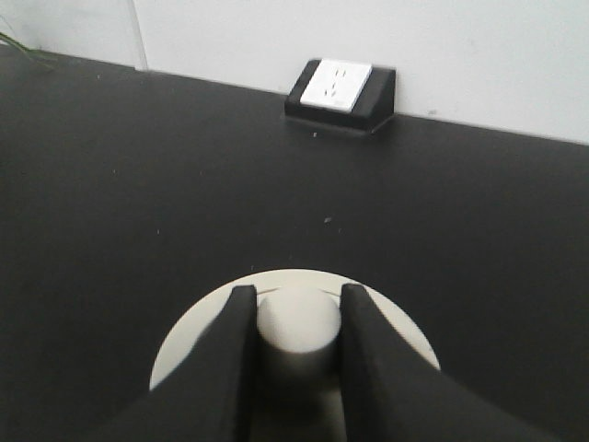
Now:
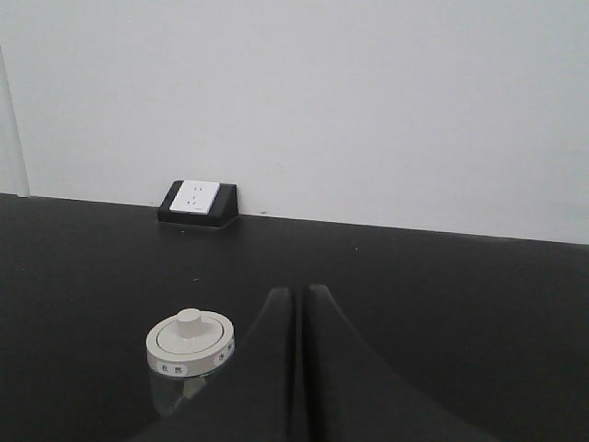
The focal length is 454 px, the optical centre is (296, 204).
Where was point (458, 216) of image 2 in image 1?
out of view
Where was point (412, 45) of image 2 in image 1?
out of view
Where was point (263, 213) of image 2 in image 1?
[432, 113]
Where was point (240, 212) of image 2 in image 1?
[397, 109]
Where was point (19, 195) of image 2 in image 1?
[137, 68]
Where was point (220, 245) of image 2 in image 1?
[366, 162]
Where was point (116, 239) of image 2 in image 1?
[230, 139]
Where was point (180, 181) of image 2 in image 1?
[317, 61]
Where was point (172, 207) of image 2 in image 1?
[304, 98]
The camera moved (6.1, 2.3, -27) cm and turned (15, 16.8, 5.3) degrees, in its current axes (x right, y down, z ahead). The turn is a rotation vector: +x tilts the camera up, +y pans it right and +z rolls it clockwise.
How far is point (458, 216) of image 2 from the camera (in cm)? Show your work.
In image 1: out of view, so can't triangulate
Depth by eye ≈ 87.9 cm
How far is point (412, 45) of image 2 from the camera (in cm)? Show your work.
In image 1: out of view, so can't triangulate
Depth by eye ≈ 79.9 cm
